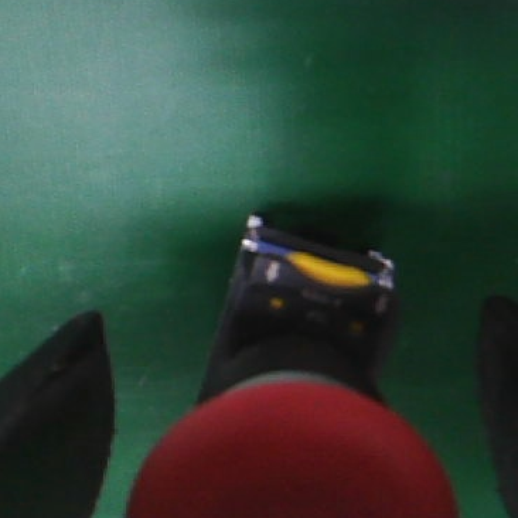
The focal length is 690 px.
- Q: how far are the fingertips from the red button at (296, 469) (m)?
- 0.038 metres.
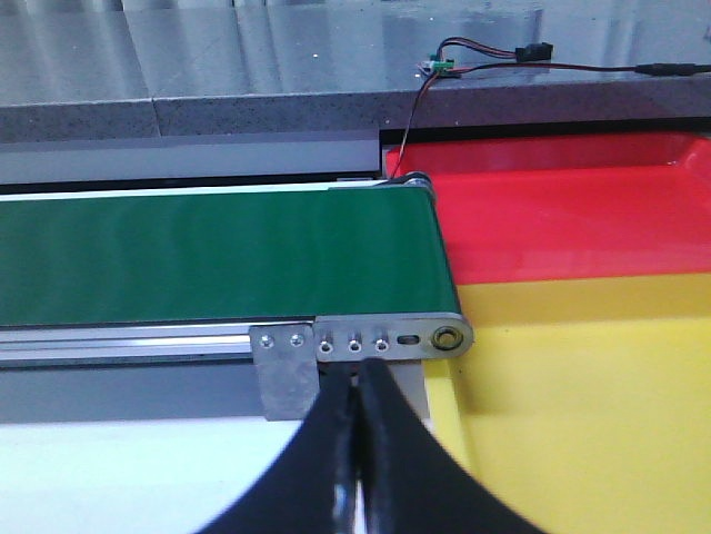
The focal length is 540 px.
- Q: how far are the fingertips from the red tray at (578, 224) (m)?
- 0.424 metres.
